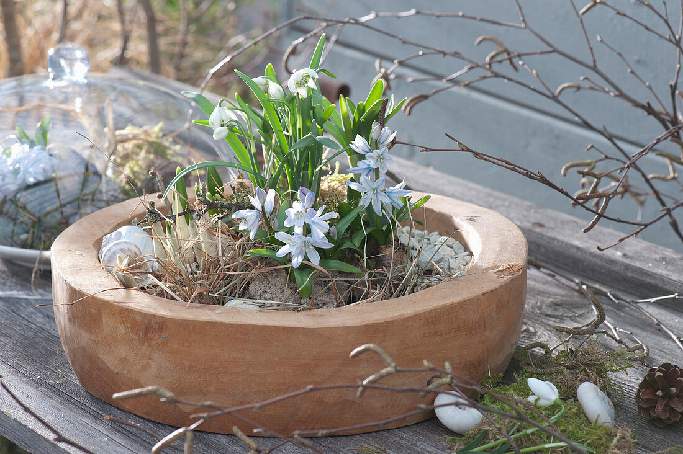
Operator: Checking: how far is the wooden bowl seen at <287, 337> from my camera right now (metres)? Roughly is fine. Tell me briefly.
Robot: I'd estimate 0.64 m.
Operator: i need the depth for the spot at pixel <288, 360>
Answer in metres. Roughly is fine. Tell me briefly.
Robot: It's roughly 0.65 m from the lens.
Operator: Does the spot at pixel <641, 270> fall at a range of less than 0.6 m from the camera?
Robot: no
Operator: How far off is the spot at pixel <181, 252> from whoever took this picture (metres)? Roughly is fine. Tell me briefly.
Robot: I'd say 0.75 m.
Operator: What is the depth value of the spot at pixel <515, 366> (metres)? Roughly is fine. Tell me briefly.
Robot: Estimated at 0.77 m.
